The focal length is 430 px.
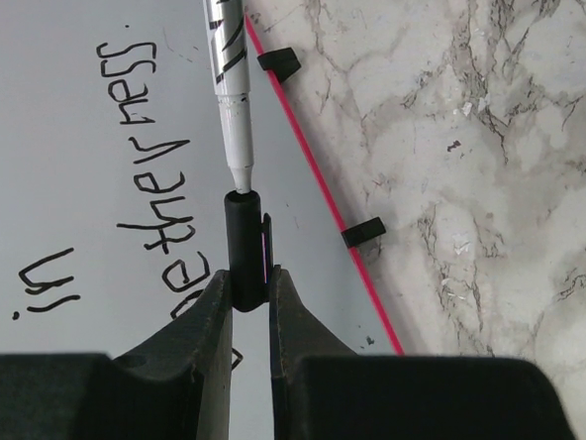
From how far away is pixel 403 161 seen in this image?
31.8 cm

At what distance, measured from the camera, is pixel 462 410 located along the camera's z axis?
3.4 centimetres

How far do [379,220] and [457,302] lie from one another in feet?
0.255

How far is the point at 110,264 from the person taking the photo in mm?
259

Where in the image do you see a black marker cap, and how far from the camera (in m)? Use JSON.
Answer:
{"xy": [244, 245], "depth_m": 0.129}

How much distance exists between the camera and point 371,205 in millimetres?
332

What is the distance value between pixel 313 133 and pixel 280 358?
0.296 meters

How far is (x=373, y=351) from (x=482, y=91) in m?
0.187

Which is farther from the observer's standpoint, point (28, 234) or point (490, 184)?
point (490, 184)

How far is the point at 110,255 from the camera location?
26.1 cm

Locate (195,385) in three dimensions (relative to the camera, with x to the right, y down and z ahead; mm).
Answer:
(-15, 26, 65)

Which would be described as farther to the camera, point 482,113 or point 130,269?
point 482,113

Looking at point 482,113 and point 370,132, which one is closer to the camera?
point 482,113

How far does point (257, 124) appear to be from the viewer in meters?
0.327

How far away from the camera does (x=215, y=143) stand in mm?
311

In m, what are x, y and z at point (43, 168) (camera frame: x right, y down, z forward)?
(-0.162, -0.033, 0.269)

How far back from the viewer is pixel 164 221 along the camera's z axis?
0.914 ft
